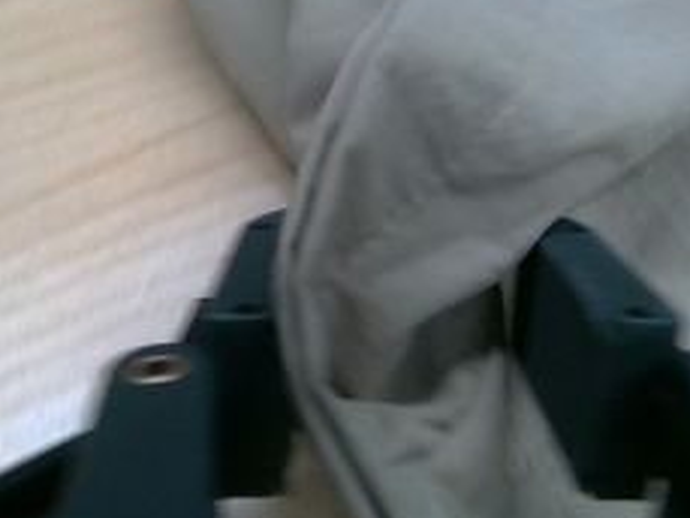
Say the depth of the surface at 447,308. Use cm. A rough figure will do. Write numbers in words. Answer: Nine centimetres
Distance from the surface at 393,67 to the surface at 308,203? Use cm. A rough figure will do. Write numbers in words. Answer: Two centimetres
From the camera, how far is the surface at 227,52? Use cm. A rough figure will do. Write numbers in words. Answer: Sixteen centimetres
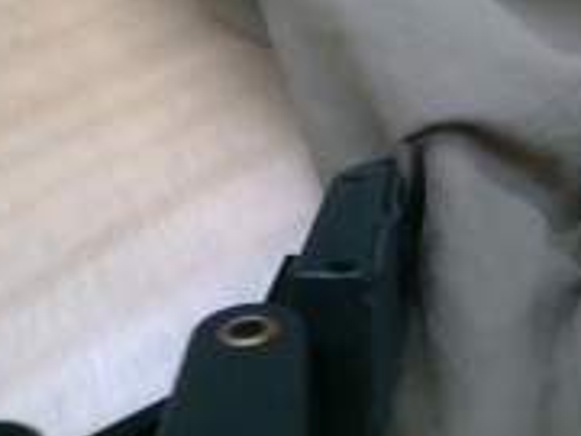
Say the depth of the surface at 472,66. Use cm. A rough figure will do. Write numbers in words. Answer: Ten centimetres
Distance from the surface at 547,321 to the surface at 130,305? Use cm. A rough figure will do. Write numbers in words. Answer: Seven centimetres
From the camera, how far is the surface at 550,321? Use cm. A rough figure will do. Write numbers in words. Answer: Nine centimetres
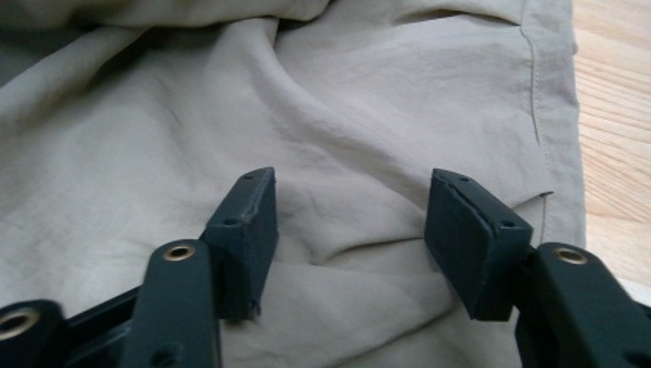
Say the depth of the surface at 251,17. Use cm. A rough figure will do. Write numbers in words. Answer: Fourteen centimetres
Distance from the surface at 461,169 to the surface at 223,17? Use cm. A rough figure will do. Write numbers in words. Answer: Eleven centimetres
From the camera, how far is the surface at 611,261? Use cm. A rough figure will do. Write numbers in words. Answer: Eleven centimetres
